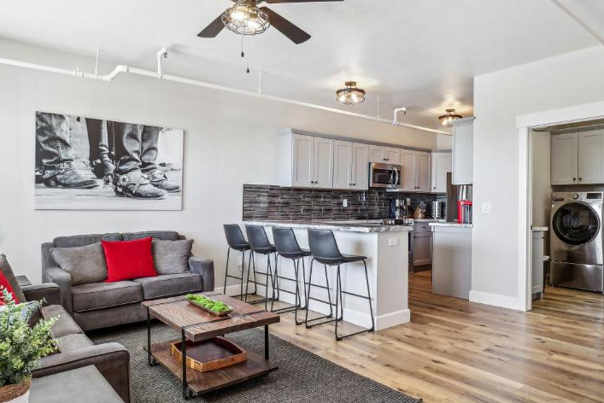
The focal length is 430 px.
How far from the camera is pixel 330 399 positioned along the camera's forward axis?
2562 millimetres

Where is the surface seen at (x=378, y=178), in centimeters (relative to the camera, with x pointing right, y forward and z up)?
(136, 751, 39)

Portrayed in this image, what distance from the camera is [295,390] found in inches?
106

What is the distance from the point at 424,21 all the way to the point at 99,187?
3.75m

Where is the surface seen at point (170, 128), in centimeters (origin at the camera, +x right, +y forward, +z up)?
(-157, 542, 87)

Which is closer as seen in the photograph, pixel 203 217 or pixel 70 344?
pixel 70 344

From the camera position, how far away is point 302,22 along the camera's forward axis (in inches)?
152

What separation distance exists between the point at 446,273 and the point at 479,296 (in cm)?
58

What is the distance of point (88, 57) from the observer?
4.95 m

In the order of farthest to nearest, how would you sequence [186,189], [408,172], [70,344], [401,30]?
[408,172] > [186,189] > [401,30] > [70,344]

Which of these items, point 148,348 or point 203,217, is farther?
point 203,217

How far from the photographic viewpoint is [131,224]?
5163mm

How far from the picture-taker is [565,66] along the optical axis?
14.3 ft

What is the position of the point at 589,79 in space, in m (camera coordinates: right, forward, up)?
(2.86, 4.16, 1.21)

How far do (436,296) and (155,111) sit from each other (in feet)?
13.7

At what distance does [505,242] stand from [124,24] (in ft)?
14.6

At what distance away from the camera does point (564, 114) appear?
4.33 metres

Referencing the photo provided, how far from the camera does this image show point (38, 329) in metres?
1.45

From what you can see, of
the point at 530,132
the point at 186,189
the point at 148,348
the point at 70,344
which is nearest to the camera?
the point at 70,344

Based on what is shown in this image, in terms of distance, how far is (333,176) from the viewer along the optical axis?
6.94 metres

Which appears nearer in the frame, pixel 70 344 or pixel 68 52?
pixel 70 344

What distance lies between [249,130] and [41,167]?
8.28ft

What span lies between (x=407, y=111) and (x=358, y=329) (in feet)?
14.3
